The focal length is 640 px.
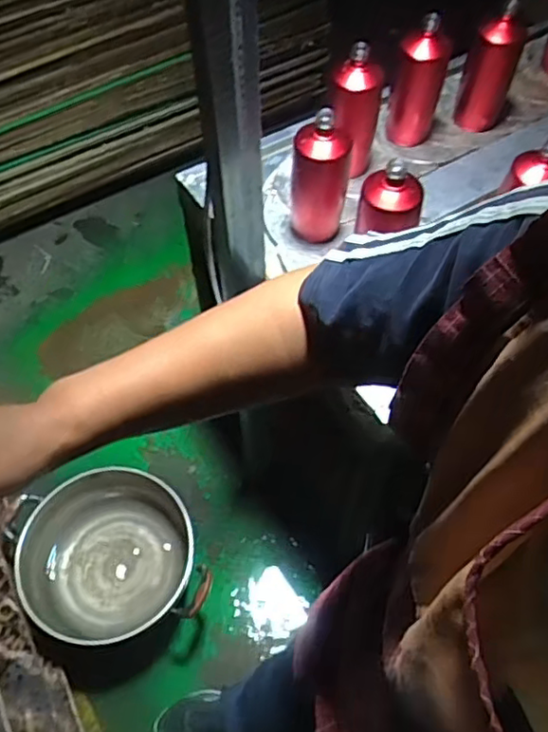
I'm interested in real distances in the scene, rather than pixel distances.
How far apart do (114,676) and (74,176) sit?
1305mm

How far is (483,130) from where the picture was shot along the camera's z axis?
1134 mm

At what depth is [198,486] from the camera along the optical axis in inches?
52.46

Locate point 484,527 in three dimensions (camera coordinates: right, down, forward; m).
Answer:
(0.090, 0.069, 0.275)

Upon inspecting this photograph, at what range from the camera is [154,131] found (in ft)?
6.168

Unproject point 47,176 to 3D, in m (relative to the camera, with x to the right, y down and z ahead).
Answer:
(-0.635, -0.532, 1.782)

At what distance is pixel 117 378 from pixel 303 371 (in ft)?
0.399

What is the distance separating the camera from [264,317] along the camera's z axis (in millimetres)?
420

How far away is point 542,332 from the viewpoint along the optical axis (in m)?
0.241

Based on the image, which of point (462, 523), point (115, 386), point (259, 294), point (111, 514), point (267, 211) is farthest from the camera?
point (111, 514)

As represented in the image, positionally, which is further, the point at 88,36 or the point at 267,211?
the point at 88,36

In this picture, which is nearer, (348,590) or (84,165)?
(348,590)

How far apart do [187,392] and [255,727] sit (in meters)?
0.854

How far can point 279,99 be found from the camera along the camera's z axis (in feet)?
6.786

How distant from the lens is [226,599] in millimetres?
1332

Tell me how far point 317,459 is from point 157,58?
47.07 inches

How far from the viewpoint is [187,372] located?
16.03 inches

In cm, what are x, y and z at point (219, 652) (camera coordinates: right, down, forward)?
(-11.1, 58.3, 130.6)

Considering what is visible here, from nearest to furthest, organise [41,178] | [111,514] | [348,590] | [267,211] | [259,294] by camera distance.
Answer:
[259,294] < [348,590] < [267,211] < [111,514] < [41,178]

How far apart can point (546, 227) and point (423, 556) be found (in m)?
0.181

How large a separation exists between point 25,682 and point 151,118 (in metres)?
1.489

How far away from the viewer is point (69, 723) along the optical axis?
115.1 cm

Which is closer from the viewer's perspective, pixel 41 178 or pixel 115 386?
pixel 115 386
